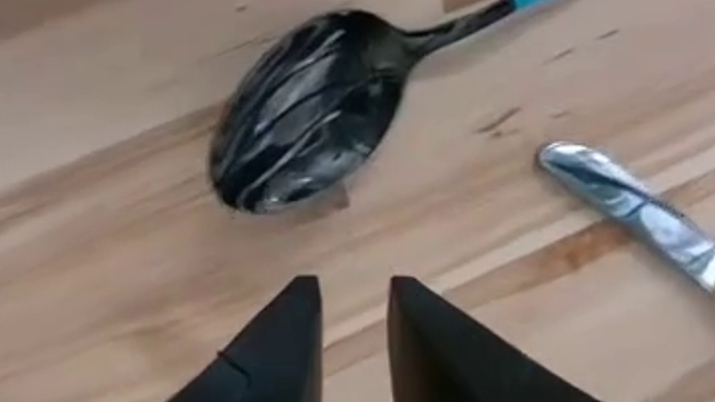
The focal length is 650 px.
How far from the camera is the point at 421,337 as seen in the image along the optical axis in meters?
0.083

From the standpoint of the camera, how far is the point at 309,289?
99 mm

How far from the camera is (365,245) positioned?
0.643 ft

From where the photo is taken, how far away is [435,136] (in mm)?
189

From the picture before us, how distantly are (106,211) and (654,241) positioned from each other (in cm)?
18.5

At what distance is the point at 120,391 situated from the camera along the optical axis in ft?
0.612

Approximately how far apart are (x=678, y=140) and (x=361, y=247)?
0.115 meters

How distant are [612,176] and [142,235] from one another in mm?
149

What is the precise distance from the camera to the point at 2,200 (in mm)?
152

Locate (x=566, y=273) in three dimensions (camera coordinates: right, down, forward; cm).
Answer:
(7.2, 2.5, 23.2)

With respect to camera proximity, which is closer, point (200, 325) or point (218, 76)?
point (218, 76)

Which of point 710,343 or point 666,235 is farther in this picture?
point 710,343

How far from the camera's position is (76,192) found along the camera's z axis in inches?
6.20

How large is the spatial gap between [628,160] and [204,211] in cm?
14.0

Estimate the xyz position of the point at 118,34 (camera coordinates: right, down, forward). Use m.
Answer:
(-0.056, -0.039, 0.146)

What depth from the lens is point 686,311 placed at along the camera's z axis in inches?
10.42

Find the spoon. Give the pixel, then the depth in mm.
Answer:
(321,124), 146 mm

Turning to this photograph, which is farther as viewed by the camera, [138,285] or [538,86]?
[538,86]
